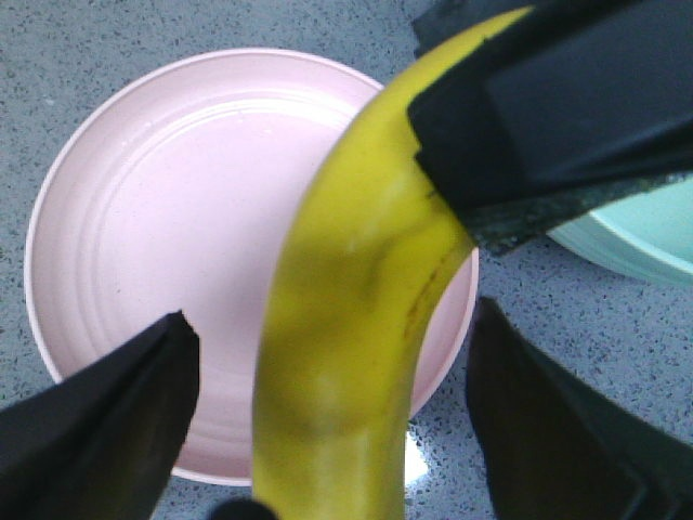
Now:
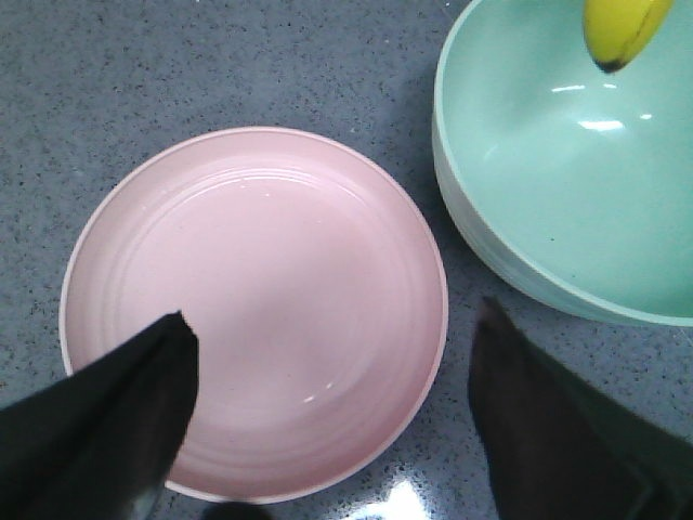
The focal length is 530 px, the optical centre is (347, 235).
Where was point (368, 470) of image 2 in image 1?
hidden
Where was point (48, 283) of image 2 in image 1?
[14, 228]
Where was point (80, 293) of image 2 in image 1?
[50, 240]
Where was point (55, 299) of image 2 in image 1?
[23, 248]
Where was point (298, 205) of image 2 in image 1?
[304, 144]
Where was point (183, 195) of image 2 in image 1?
[170, 129]
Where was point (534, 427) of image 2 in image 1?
on the gripper
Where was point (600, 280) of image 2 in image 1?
[652, 236]
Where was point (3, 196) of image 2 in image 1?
out of view
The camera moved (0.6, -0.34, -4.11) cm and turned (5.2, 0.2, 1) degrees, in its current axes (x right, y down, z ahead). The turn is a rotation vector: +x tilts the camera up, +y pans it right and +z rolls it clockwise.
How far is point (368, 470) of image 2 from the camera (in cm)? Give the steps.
Same point in image 1: hidden, so can't triangulate
Depth by eye ≈ 27.6 cm
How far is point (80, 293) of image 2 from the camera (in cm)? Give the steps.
Same point in image 1: (50, 240)
Lens distortion: small
Corrected for the turn = (50, 240) rotated by (-5.2, -0.2, -1) degrees = (46, 294)
Shift in x = 46 − 80 = -34 px
Pixels from centre = 46 − 347 = -301 px
Depth = (focal length × move right − pixels from centre × move ahead) / shift = (530 × 0.6 − (-301) × (-4.11)) / (-34) = (318 − 1237.11) / (-34) = -919.11 / (-34) = 27.0 cm
